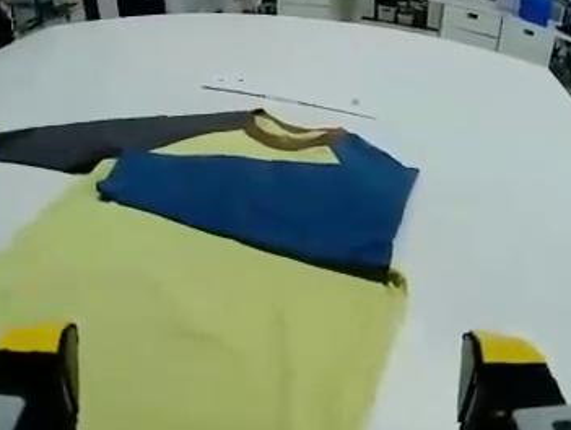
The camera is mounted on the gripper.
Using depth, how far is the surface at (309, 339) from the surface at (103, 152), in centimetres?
Looks like 33.6 centimetres.
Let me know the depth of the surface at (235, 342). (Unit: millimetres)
Estimated at 222 millimetres.
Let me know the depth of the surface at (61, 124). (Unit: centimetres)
The surface at (61, 124) sits about 45.9 centimetres away.
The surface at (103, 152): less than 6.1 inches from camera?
No
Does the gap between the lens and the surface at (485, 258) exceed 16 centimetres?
Yes
